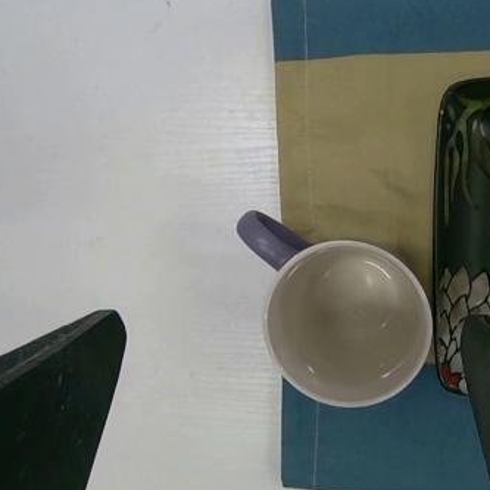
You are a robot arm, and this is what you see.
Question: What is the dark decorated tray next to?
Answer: The dark decorated tray is next to the mug, on its right.

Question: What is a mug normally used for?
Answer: Drinking hot beverages

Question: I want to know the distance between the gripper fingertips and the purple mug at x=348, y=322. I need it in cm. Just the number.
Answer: 22.8

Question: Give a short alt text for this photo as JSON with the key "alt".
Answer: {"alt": "Top-down view of an empty mug beside a dark decorated tray, between two dark gripper fingers"}

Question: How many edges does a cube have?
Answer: 12 edges

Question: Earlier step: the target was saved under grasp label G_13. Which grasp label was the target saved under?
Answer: G_13

